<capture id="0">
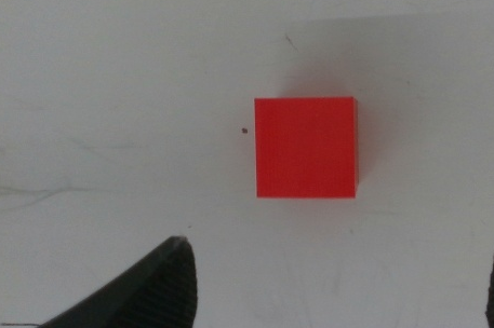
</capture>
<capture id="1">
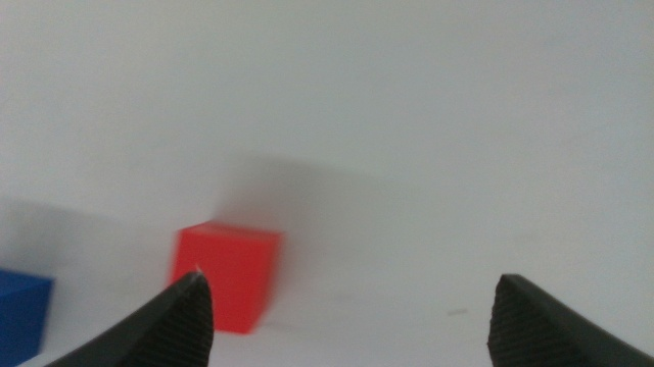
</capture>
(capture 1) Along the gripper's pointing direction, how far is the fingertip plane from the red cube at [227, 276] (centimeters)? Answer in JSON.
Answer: {"value_cm": 8.5}
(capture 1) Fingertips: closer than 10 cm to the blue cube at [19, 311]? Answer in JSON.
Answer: {"value": false}
